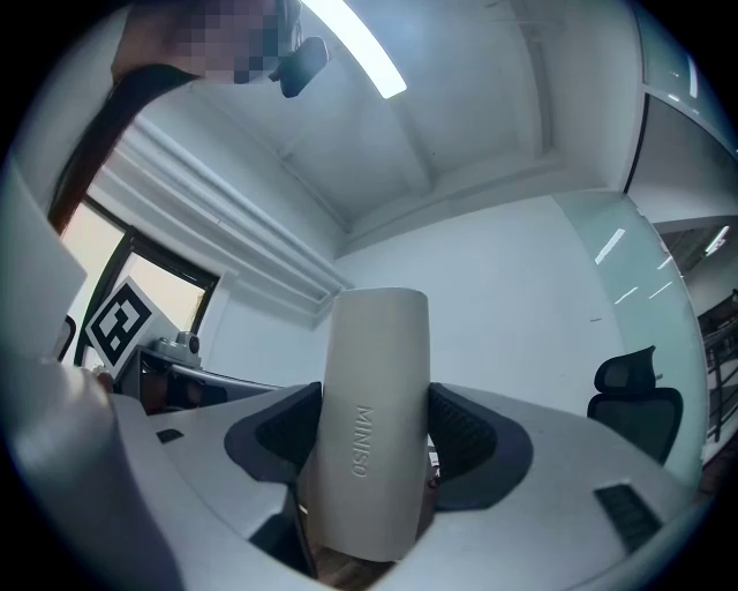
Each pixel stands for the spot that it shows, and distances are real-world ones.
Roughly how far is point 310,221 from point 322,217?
0.848 feet

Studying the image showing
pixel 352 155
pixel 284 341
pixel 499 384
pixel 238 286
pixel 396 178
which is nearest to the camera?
pixel 499 384

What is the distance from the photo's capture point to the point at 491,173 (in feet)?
5.632

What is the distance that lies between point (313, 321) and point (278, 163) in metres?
2.208

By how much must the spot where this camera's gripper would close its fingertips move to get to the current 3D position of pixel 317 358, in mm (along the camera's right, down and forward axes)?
(-578, 641, 1733)

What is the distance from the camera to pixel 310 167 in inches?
81.44

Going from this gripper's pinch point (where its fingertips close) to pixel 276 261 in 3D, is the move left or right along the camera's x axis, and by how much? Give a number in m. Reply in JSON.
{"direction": "left", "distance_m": 0.924}

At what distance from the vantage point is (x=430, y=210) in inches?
82.74

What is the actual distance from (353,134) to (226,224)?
1794 mm

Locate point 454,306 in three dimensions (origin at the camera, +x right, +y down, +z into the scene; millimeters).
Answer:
(649, 79, 1260)

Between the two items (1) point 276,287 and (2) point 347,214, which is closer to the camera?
(1) point 276,287

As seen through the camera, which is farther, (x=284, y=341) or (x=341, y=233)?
(x=341, y=233)

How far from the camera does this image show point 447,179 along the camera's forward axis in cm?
207.0

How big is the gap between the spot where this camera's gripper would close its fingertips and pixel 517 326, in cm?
130.4

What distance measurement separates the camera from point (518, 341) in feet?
2.992

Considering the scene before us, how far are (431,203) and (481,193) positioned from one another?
2.164ft

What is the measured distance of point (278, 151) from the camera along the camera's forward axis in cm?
181.0

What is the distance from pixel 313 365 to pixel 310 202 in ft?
7.233

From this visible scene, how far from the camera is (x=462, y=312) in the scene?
1.206 metres

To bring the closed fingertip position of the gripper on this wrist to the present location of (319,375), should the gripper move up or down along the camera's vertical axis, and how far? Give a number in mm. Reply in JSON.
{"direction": "down", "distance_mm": 781}

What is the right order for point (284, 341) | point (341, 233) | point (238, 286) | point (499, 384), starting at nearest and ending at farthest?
1. point (499, 384)
2. point (238, 286)
3. point (284, 341)
4. point (341, 233)

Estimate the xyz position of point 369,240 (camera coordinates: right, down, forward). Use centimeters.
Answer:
(-1.0, -81.3, 248.6)

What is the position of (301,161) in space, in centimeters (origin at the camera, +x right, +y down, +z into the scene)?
(-95.1, -187.1, 196.9)

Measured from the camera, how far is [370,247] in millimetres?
2140

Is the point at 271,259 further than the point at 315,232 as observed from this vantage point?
No

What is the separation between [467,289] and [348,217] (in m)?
2.340

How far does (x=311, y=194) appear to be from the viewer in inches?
91.03
